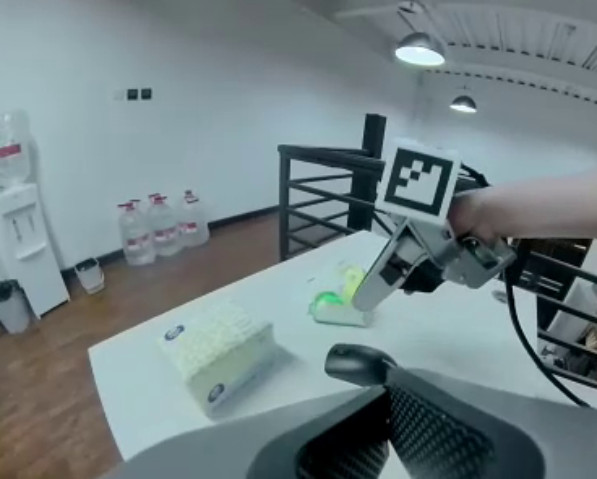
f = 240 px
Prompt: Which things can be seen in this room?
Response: There is a white table with a pack of tissues and a black computer mouse on it, a hand-held gripper, a railing, large water bottles, a water dispenser, bins and hanging lamps.

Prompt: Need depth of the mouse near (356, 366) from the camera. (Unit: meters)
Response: Looks like 0.31 meters.

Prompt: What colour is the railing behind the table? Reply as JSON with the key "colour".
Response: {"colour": "black"}

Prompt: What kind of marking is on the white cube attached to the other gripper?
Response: A black-and-white square fiducial marker

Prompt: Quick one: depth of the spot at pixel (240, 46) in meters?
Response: Depth: 2.39 meters.

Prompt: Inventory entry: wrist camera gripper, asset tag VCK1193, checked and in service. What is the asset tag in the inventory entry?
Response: VCK1193

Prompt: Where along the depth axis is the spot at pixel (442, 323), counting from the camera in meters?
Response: I'd say 0.42 meters.

